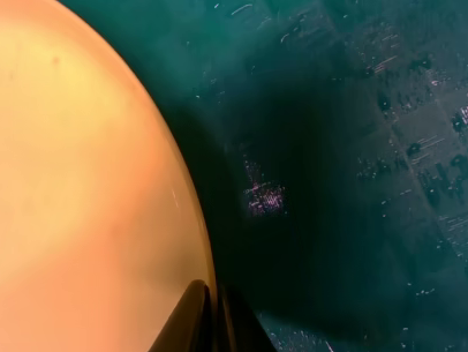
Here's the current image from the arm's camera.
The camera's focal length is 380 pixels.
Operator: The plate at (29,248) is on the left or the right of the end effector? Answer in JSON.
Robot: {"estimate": "left"}
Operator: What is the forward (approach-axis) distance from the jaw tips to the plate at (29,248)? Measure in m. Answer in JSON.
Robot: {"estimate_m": 0.019}
